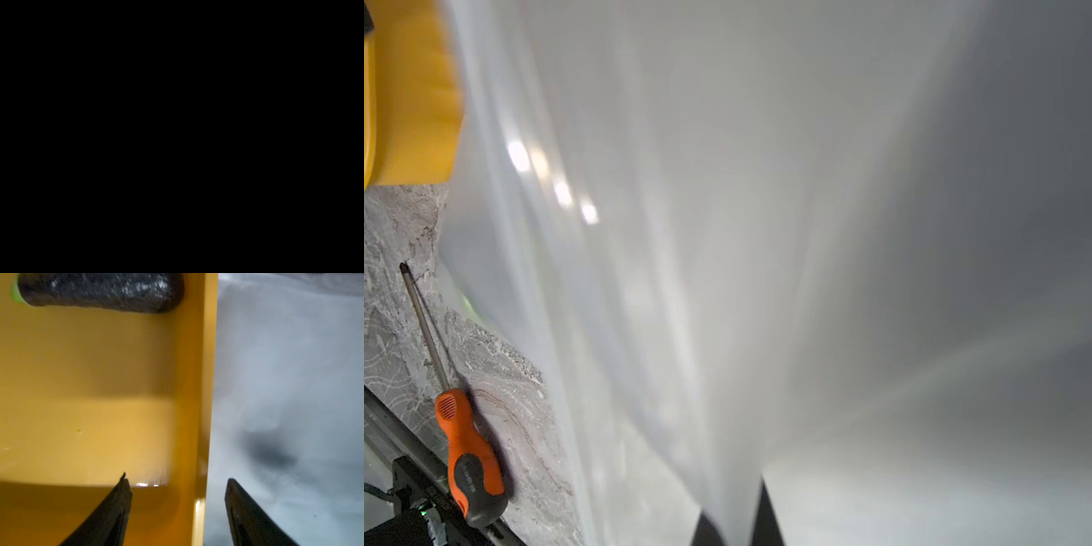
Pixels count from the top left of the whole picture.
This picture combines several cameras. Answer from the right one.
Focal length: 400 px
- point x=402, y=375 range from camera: 454 millimeters
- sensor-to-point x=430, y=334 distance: 389 millimeters
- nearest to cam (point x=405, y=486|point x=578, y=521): point x=578, y=521
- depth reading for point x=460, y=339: 367 millimeters
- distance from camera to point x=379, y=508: 504 millimeters
